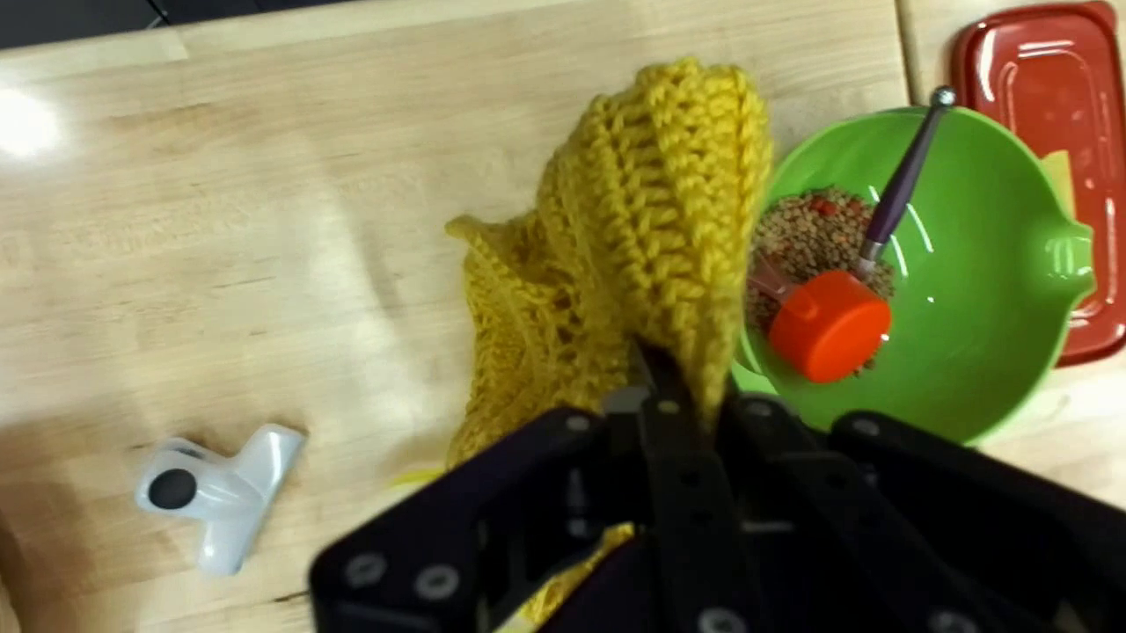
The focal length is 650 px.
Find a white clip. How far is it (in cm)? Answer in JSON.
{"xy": [219, 497], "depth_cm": 34.8}
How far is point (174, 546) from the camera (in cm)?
37.7
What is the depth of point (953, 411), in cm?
36.7
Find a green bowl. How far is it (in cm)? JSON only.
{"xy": [976, 255], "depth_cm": 39.0}
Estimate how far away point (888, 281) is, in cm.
41.5
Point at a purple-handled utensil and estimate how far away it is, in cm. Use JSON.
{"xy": [903, 180], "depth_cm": 34.4}
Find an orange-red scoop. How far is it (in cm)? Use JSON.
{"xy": [831, 324], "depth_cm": 34.8}
